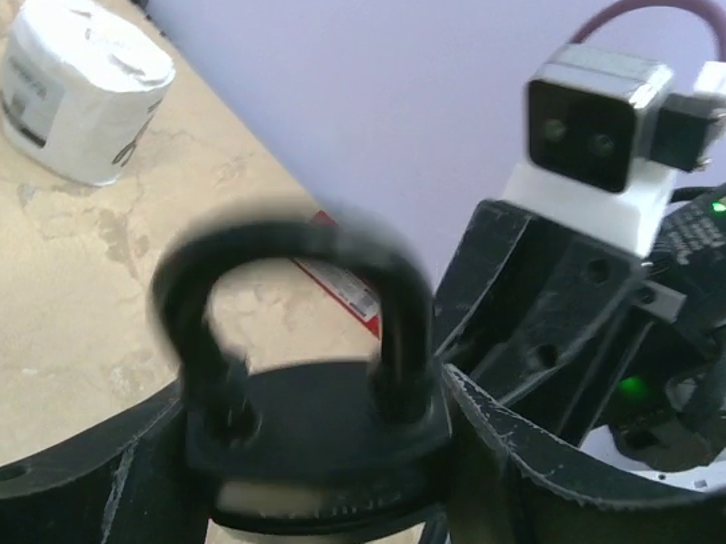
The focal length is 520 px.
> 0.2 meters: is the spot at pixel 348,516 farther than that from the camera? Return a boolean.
False
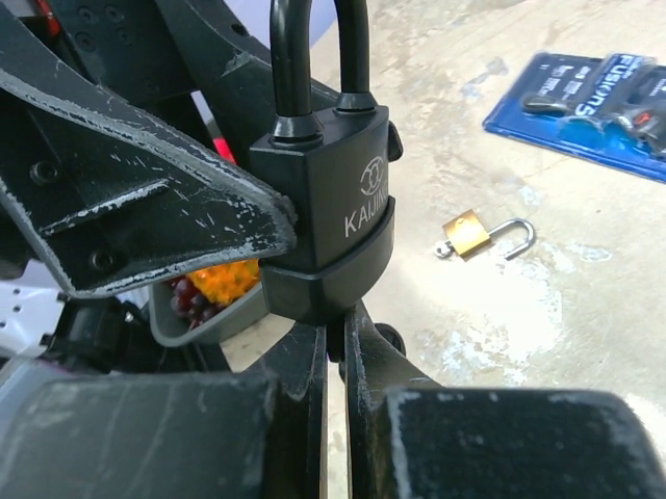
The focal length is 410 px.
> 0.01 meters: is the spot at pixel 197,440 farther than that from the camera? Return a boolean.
True
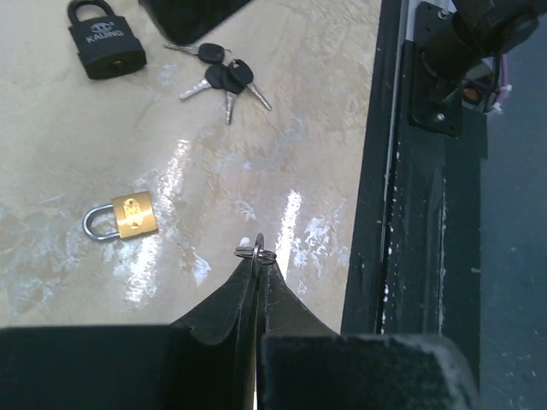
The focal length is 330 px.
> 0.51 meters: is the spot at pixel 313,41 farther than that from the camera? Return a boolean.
False
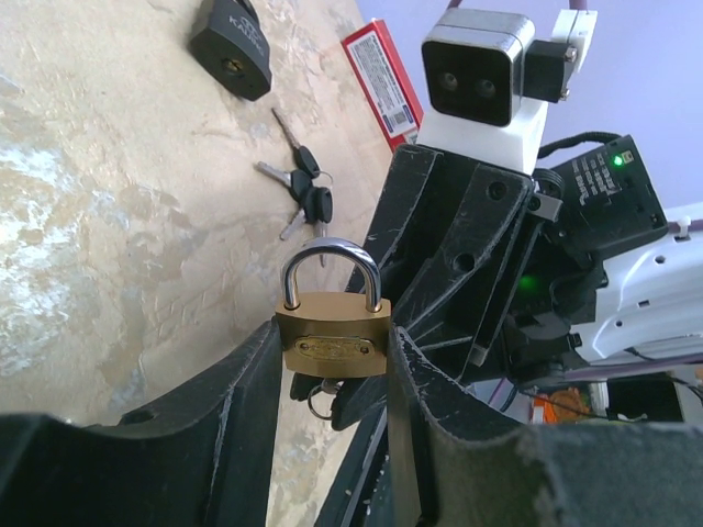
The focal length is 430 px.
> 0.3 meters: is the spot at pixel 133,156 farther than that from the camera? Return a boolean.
False
